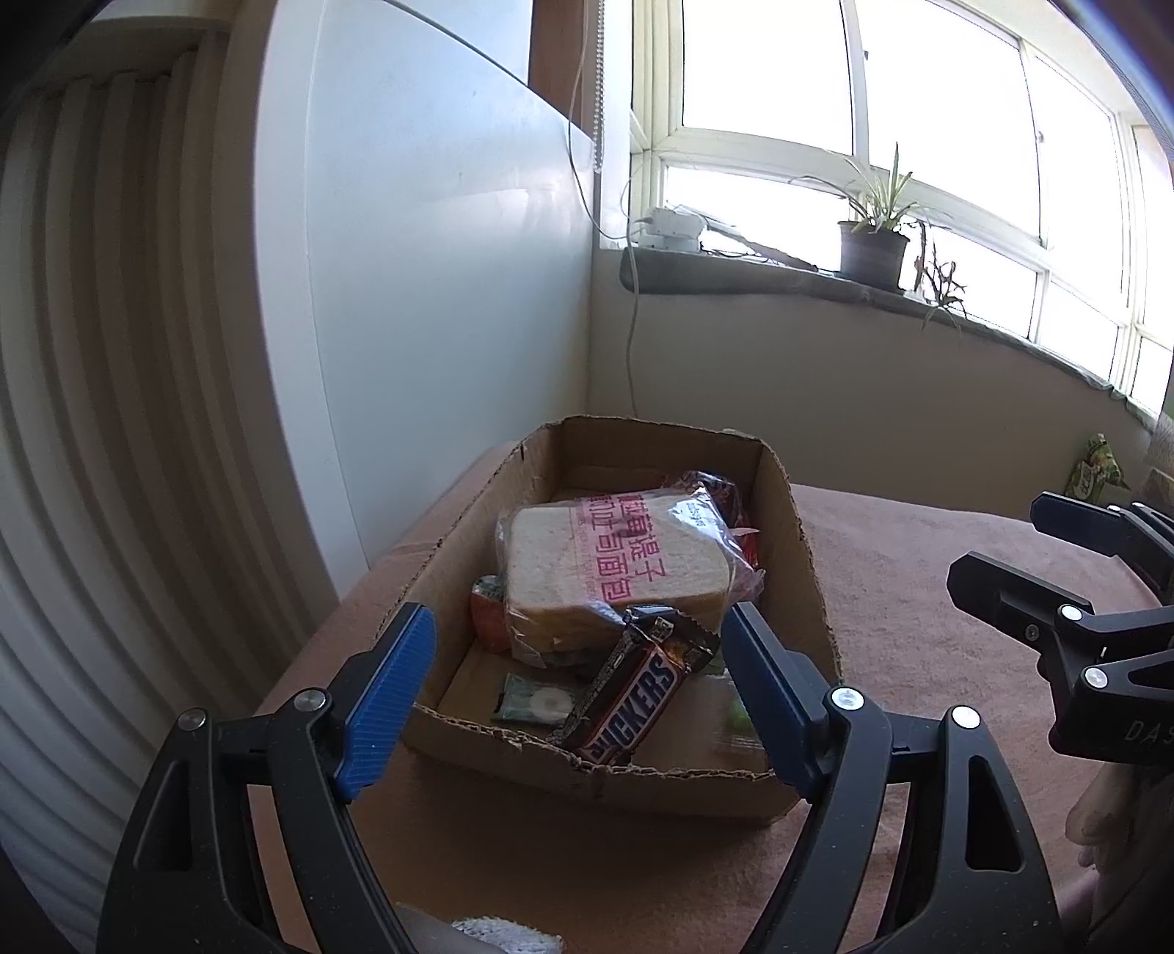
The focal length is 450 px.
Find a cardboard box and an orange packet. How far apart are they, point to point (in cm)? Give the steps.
Cardboard box: at (804, 558), depth ≈ 20.0 cm
Orange packet: at (489, 621), depth ≈ 21.4 cm
Offset in the image plane ≈ 15.8 cm
Depth offset = 21.4 − 20.0 = 1.4 cm
Distance = √(offset in the image plane² + depth offset²) = √(15.8² + 1.4²) = 15.9 cm
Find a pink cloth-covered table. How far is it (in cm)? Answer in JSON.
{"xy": [918, 588], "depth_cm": 25.6}
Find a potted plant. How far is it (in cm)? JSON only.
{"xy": [874, 235], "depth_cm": 56.9}
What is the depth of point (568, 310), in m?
0.629
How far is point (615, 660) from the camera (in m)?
0.163
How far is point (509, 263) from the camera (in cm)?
41.6
